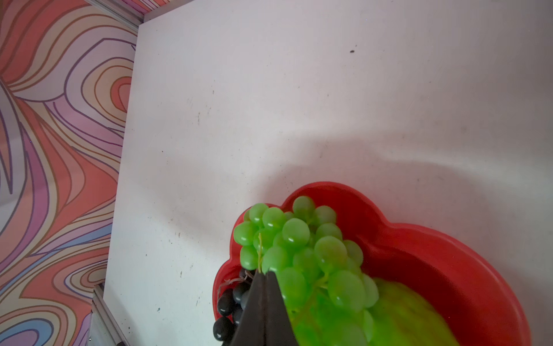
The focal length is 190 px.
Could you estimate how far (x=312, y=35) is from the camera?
22.8cm

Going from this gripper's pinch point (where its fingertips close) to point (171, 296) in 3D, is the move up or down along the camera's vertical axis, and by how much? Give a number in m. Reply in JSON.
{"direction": "down", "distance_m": 0.166}

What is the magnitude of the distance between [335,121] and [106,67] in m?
0.616

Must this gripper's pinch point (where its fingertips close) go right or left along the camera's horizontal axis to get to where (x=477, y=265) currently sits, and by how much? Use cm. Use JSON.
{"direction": "right", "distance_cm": 12.1}

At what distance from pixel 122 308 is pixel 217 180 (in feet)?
1.435

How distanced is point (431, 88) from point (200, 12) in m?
0.383

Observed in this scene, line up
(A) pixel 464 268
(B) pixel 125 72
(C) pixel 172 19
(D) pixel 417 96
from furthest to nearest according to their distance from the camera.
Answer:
(B) pixel 125 72 > (C) pixel 172 19 > (D) pixel 417 96 > (A) pixel 464 268

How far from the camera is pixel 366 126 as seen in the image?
191 mm

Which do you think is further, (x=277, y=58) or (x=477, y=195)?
(x=277, y=58)

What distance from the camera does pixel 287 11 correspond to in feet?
0.816

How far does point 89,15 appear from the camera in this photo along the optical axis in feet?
1.536

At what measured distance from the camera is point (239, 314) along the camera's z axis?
194mm

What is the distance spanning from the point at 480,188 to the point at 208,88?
1.148ft

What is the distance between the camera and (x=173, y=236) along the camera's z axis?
0.367 meters

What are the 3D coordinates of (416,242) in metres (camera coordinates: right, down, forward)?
(0.105, 0.046, 0.134)

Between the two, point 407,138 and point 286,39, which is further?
point 286,39

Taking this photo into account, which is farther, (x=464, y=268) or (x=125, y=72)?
(x=125, y=72)

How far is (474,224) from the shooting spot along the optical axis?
0.146 m

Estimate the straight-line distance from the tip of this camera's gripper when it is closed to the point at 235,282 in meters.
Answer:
0.143

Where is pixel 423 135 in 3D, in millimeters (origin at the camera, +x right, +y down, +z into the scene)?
(136, -30, 166)

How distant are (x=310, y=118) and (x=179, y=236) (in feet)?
0.975

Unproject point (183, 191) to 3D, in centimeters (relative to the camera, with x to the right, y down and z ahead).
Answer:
(-15.1, 3.3, 35.4)

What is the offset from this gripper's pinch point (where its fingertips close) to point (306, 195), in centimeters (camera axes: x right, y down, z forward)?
(3.7, -3.1, 7.6)

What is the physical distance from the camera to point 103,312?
21.00 inches

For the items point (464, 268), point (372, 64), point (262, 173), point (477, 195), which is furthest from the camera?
point (262, 173)

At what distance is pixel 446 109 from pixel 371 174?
7.4 centimetres

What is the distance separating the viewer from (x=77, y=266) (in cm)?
54.5
